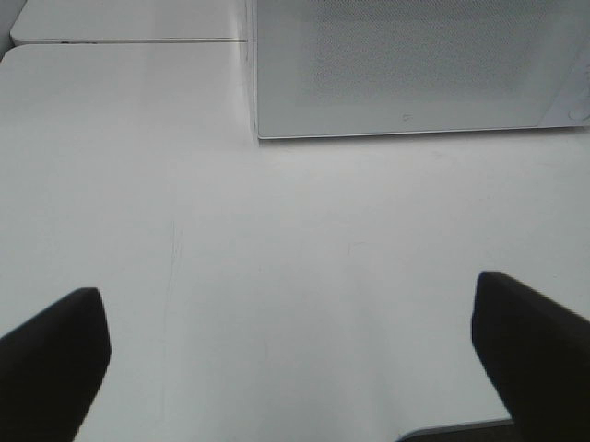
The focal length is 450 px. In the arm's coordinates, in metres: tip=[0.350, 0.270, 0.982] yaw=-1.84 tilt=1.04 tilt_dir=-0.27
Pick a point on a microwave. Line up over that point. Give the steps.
Microwave: at (415, 64)
Where the gripper would land: below the picture
Error right in the picture ≈ 0.132 m
Error up in the picture ≈ 0.353 m
Picture right, in the arm's axes = (cos(yaw), sin(yaw)) = (cos(-1.84), sin(-1.84)) = (-0.266, -0.964)
Picture up, in the arm's axes = (-sin(yaw), cos(yaw)) = (0.964, -0.266)
Move = error right × picture right + error up × picture up = 0.132 × (-0.266, -0.964) + 0.353 × (0.964, -0.266) = (0.305, -0.221) m
Target = tip + move = (0.350, 0.270) + (0.305, -0.221) = (0.655, 0.049) m
Distance to move = √(0.305² + (-0.221)²) = 0.377 m
Lined up already (within 0.02 m)? 0.377 ≥ 0.02, so no
